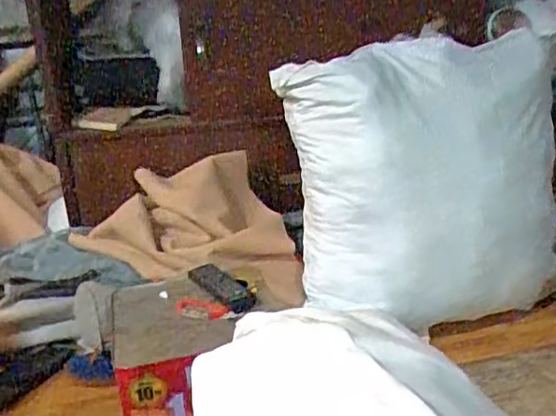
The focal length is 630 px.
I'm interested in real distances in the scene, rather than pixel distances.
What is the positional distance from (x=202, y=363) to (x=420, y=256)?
796 millimetres

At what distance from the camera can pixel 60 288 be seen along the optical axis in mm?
1237

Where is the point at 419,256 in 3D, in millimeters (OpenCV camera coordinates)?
(256, 87, 1130)

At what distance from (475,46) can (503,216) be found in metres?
0.329

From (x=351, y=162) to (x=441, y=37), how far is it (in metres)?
0.266

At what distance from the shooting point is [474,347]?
1163 millimetres

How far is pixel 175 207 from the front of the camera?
1.237m

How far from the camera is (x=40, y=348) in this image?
128.4 cm

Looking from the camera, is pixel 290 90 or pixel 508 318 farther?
pixel 508 318

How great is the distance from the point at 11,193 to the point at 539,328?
1.225 m

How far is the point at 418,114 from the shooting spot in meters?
1.102

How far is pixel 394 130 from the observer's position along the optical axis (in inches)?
43.68

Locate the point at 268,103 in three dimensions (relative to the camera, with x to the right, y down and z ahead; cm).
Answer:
(-1.7, -19.4, 116.2)

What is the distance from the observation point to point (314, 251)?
46.14 inches

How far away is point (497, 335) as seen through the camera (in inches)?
46.83

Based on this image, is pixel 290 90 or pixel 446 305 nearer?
pixel 290 90

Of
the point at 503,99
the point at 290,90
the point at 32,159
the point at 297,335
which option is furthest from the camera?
the point at 32,159

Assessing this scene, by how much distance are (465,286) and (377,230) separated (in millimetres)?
226

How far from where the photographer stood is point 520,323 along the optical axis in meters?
1.229

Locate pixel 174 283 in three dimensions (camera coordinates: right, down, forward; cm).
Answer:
(-17.2, 12.5, 105.4)

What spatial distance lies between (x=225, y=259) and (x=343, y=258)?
0.762 feet

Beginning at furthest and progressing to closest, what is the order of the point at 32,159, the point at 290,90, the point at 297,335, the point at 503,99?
the point at 32,159 > the point at 503,99 > the point at 290,90 > the point at 297,335

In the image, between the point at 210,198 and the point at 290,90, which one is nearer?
the point at 290,90
